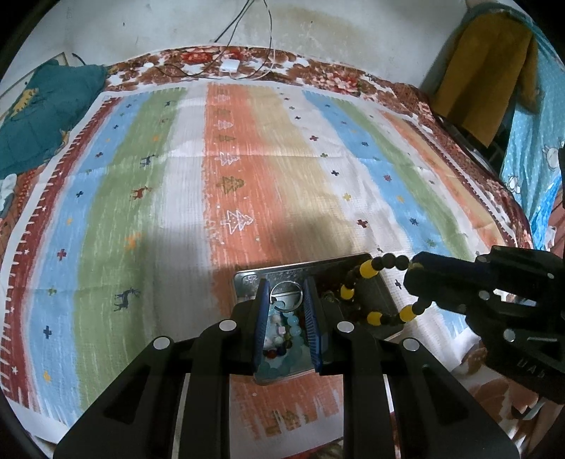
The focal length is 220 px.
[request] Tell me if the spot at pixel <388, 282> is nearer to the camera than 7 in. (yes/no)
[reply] No
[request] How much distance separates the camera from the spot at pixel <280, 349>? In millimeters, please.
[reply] About 194 mm.
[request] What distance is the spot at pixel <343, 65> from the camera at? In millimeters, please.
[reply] About 847 mm.
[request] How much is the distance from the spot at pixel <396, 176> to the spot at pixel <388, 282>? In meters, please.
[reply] I get 0.30 m.
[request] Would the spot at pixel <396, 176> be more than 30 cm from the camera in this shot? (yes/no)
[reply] Yes
